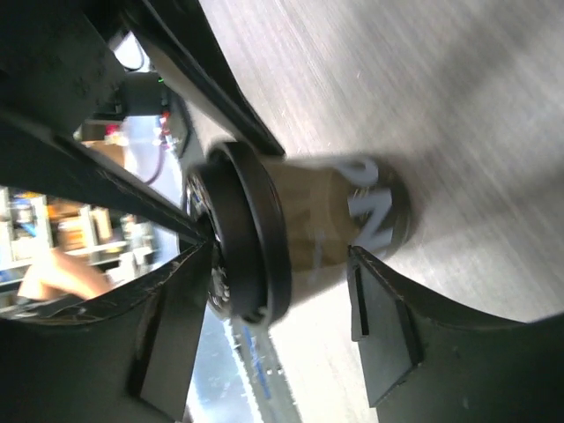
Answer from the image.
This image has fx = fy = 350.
In this image, which is closer: the spot at pixel column 336, row 351 or the spot at pixel column 147, row 85? spot at pixel column 336, row 351
What's the distance to the spot at pixel column 137, row 100 from the camera position? [centimetres] Leave out the unit. 48.0
Give me the depth of the spot at pixel column 438, row 160. [centimetres] Leave out the unit. 16.8
Report the depth value at the spot at pixel column 503, row 256. [centimetres] Leave out the unit. 15.0
What's the distance to the spot at pixel column 389, row 123 from the camera position? [centimetres] Leave out the unit. 18.9
Camera distance of the spot at pixel column 366, row 282? [centimetres] Leave out the unit. 11.3
Distance between the spot at pixel column 389, row 123 and the spot at pixel column 438, row 160 please
[centimetres] Leave out the unit. 3.6
So how far is the spot at pixel column 336, row 351 from the spot at pixel column 147, row 85? [centimetres] Leave out the unit. 42.7
